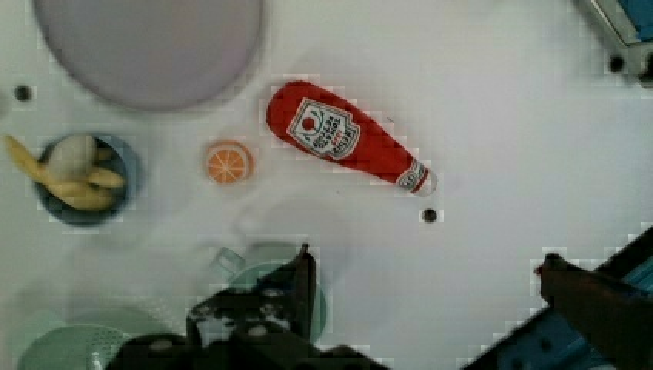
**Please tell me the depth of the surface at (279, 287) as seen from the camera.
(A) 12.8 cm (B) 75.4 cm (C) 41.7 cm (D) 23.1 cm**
A

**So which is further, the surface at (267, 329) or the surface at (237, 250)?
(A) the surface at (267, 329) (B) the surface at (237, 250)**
B

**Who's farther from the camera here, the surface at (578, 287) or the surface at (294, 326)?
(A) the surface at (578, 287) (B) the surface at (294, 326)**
A

